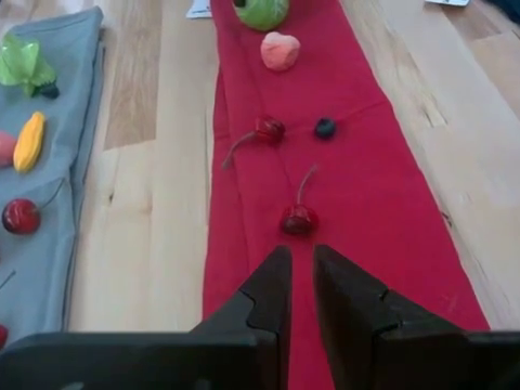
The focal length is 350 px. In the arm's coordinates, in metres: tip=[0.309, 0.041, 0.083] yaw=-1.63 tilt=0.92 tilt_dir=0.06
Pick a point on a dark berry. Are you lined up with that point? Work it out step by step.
Dark berry: at (324, 128)
Going straight down, the gripper lands at: (315, 324)
Gap right in the image ~ 0.016 m
Gap up in the image ~ 0.129 m
Image right, in the arm's axes = (cos(yaw), sin(yaw)) = (cos(-1.63), sin(-1.63)) = (-0.059, -0.998)
Image up, in the arm's axes = (-sin(yaw), cos(yaw)) = (0.998, -0.059)
Move = gap right * image right + gap up * image up = 0.016 * (-0.059, -0.998) + 0.129 * (0.998, -0.059) = (0.128, -0.024) m
Target = tip + move = (0.309, 0.041) + (0.128, -0.024) = (0.437, 0.017) m
Distance to move = sqrt(0.128**2 + (-0.024)**2) = 0.130 m
Lined up (within 0.02 m)? 0.130 >= 0.02, so no
